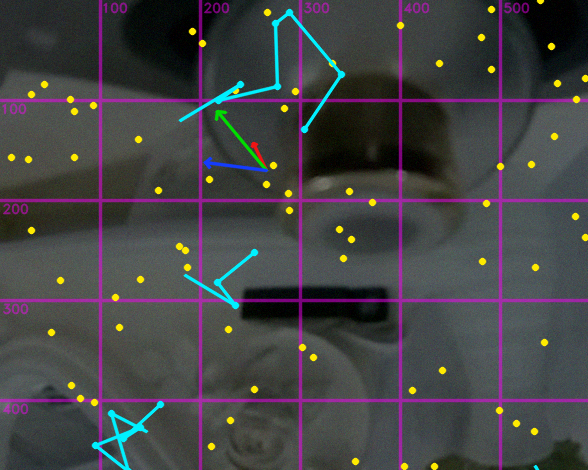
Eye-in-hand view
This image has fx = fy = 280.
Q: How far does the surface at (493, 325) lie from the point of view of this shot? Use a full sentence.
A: The distance from the camera to the surface at (493, 325) is 0.126 m.
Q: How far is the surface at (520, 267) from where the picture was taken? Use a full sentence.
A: The distance from the camera to the surface at (520, 267) is 0.122 m.
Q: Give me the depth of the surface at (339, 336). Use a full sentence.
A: Measured from the camera, the surface at (339, 336) is 0.201 m away.
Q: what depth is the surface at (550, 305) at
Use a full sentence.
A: In this image, the depth of the surface at (550, 305) is roughly 0.118 m.
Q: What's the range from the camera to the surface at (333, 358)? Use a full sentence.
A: The surface at (333, 358) has a depth from the camera of 0.196 m.
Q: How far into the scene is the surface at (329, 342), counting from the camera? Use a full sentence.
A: In camera coordinates, the surface at (329, 342) has a depth of 0.199 m.
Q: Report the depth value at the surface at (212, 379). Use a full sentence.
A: As far as I can tell, the surface at (212, 379) is 0.215 m from the camera.
